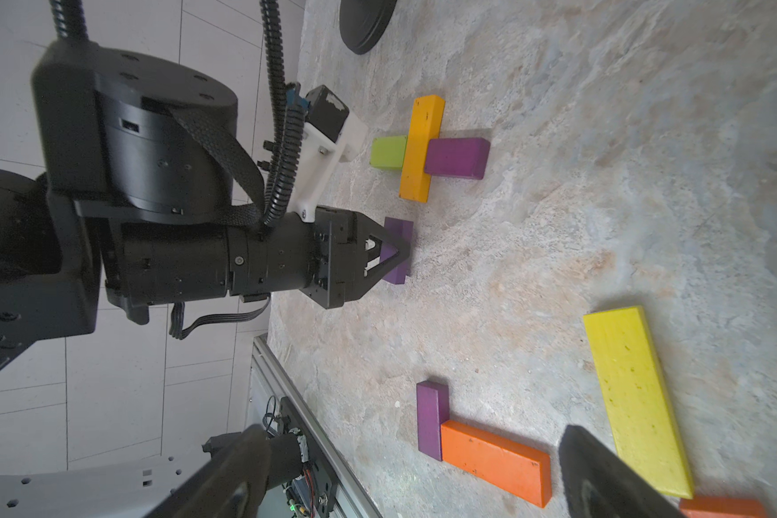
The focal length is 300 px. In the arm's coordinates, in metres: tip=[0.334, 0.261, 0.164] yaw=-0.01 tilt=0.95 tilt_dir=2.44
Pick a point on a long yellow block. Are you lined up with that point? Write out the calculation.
Long yellow block: at (648, 441)
Where the gripper would land if lowered straight down: (585, 364)
Offset right in the picture ≈ 0.034 m
Offset up in the picture ≈ -0.031 m
Picture right, in the arm's axes = (cos(yaw), sin(yaw)) = (cos(-0.01), sin(-0.01)) = (1.000, -0.010)
Picture up, in the arm's axes = (-sin(yaw), cos(yaw)) = (0.010, 1.000)
Move = offset right · picture right + offset up · picture up = 0.034 · (1.000, -0.010) + (-0.031) · (0.010, 1.000) = (0.034, -0.031) m
Goal = tip + move = (0.334, 0.261) + (0.034, -0.031) = (0.368, 0.230) m
Length of the move = √(0.034² + (-0.031)²) = 0.046 m
Lined up (within 0.02 m)? 0.046 ≥ 0.02, so no
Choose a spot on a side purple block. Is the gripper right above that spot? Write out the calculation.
Side purple block: at (431, 392)
Where the gripper would land if lowered straight down: (585, 364)
Offset right in the picture ≈ -0.128 m
Offset up in the picture ≈ -0.043 m
Picture right, in the arm's axes = (cos(yaw), sin(yaw)) = (cos(-0.01), sin(-0.01)) = (1.000, -0.010)
Picture up, in the arm's axes = (-sin(yaw), cos(yaw)) = (0.010, 1.000)
Move = offset right · picture right + offset up · picture up = -0.128 · (1.000, -0.010) + (-0.043) · (0.010, 1.000) = (-0.128, -0.042) m
Goal = tip + move = (0.334, 0.261) + (-0.128, -0.042) = (0.206, 0.219) m
Length of the move = √((-0.128)² + (-0.042)²) = 0.135 m
Lined up (within 0.02 m)? 0.135 ≥ 0.02, so no
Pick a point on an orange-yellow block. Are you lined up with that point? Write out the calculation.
Orange-yellow block: at (505, 463)
Where the gripper would land if lowered straight down: (585, 364)
Offset right in the picture ≈ -0.053 m
Offset up in the picture ≈ -0.075 m
Picture right, in the arm's axes = (cos(yaw), sin(yaw)) = (cos(-0.01), sin(-0.01)) = (1.000, -0.010)
Picture up, in the arm's axes = (-sin(yaw), cos(yaw)) = (0.010, 1.000)
Move = offset right · picture right + offset up · picture up = -0.053 · (1.000, -0.010) + (-0.075) · (0.010, 1.000) = (-0.054, -0.074) m
Goal = tip + move = (0.334, 0.261) + (-0.054, -0.074) = (0.280, 0.187) m
Length of the move = √((-0.054)² + (-0.074)²) = 0.092 m
Lined up (within 0.02 m)? 0.092 ≥ 0.02, so no
